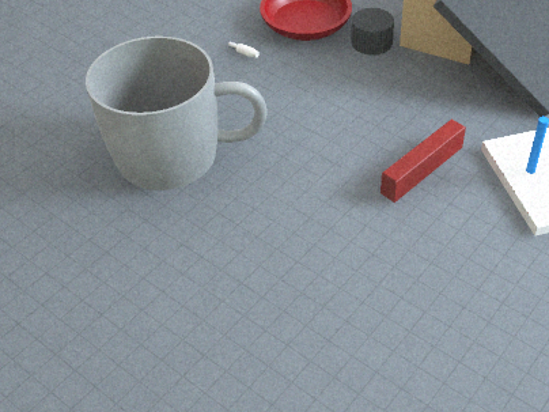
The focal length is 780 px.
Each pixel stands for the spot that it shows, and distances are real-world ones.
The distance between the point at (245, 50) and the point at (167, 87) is 10.9 cm.
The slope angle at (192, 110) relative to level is 90°.
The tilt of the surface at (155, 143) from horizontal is 88°.
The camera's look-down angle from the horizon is 48°.
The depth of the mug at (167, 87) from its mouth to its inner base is 8.0 cm.
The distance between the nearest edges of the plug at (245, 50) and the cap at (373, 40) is 9.0 cm.
